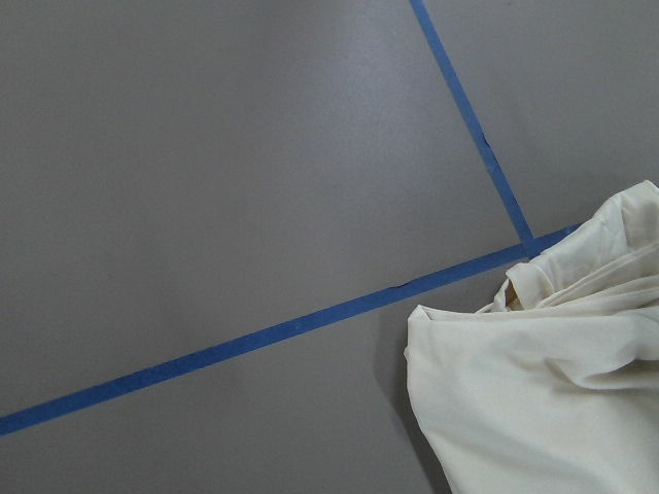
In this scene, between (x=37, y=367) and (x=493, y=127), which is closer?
(x=37, y=367)

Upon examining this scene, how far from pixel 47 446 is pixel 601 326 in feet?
1.08

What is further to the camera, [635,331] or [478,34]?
[478,34]

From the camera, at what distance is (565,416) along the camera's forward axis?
29.2 cm

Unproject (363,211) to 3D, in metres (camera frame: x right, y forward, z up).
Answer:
(0.023, 0.320, 0.026)

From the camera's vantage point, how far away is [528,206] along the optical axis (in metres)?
0.34

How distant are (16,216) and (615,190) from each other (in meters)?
0.40

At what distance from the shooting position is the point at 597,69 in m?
0.37

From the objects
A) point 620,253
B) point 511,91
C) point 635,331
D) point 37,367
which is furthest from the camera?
point 511,91

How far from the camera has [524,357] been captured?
29.2 centimetres

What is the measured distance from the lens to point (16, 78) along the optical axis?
319mm

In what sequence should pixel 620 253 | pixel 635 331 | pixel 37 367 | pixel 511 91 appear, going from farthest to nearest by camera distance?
pixel 511 91 > pixel 620 253 > pixel 635 331 > pixel 37 367

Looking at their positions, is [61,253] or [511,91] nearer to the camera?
[61,253]

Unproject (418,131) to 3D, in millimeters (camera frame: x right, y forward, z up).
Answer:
(63, 340, 84)

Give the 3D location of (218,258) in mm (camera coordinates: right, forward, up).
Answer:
(-70, 302, -6)

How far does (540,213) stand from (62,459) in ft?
1.10

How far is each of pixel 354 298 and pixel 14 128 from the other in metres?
0.25

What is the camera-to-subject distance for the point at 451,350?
0.959 ft

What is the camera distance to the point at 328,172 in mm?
324

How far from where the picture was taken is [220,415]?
0.914ft

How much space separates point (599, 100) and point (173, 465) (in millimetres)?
388

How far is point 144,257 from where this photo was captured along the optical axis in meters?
0.30

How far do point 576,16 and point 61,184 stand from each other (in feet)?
1.32
